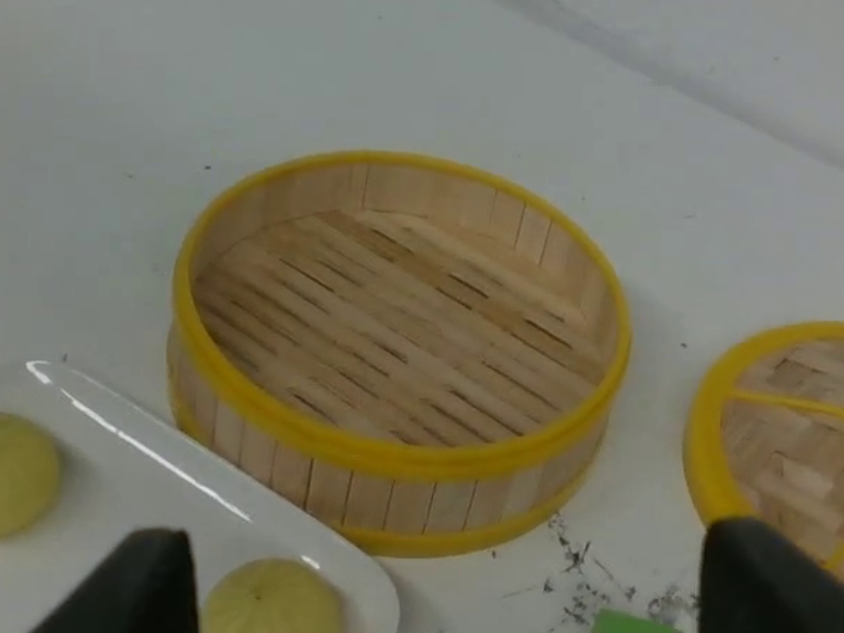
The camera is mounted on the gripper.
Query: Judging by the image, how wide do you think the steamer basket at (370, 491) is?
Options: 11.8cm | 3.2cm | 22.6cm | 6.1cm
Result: 22.6cm
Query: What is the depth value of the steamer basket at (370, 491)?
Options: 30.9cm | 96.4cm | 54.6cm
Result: 54.6cm
